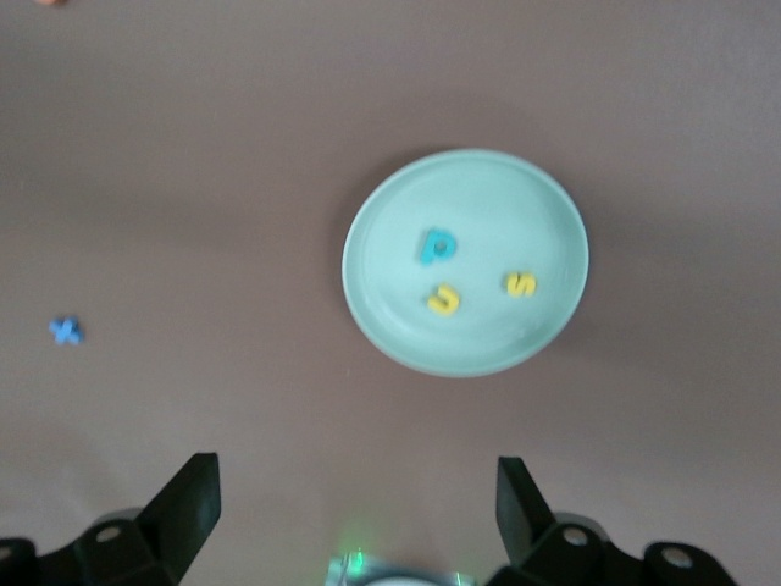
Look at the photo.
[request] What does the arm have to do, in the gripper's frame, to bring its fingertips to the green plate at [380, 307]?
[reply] 0.1 cm to the right, 1.9 cm up and 26.0 cm forward
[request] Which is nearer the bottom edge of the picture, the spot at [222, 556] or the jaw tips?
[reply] the spot at [222, 556]
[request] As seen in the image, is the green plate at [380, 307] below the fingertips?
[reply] no
